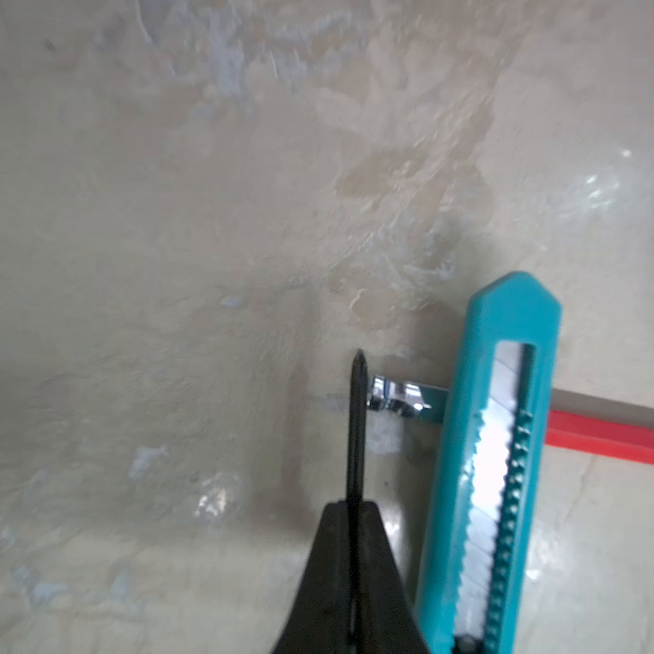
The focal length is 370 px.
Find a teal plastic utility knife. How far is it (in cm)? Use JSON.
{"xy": [480, 509], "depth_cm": 9.8}
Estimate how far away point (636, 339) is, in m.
0.120
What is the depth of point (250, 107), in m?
0.109
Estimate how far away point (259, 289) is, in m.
0.111
